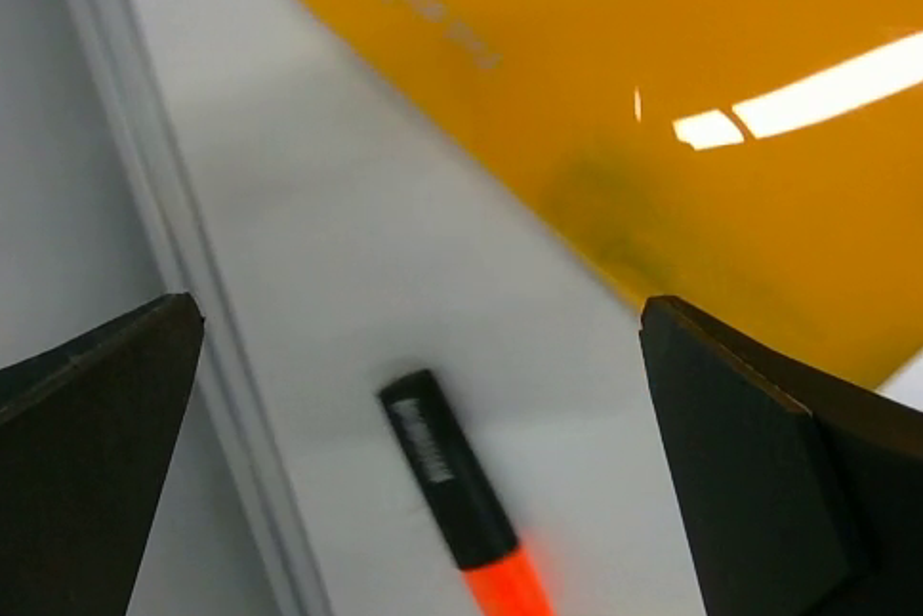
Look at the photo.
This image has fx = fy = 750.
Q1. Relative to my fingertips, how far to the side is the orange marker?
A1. Right by 10 millimeters

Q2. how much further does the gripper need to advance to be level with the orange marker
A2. 12 millimeters

